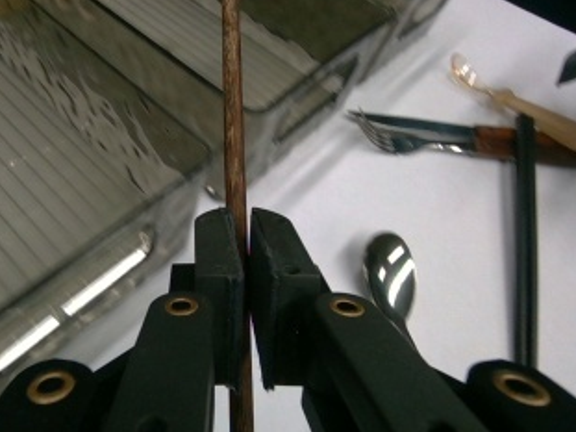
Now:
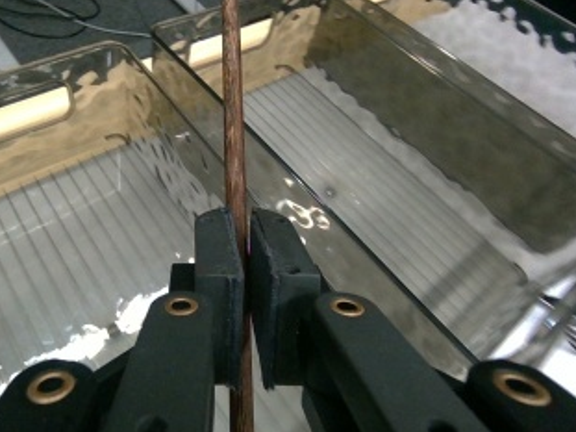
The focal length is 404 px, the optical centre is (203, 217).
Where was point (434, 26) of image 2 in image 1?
out of view
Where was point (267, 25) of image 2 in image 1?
out of view
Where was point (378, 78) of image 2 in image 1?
out of view
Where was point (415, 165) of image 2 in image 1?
[249, 31]
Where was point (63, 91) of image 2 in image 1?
out of view
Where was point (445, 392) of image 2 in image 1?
on the gripper
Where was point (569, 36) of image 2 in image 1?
out of view
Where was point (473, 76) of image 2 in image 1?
out of view
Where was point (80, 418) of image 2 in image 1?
on the gripper
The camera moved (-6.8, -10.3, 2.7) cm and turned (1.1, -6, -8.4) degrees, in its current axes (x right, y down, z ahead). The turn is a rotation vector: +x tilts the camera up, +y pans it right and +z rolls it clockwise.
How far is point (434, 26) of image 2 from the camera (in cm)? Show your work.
Match in image 1: out of view, so can't triangulate
Depth ≈ 41.4 cm
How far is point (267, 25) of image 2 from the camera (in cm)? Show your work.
Match in image 1: out of view, so can't triangulate
Depth ≈ 31.4 cm
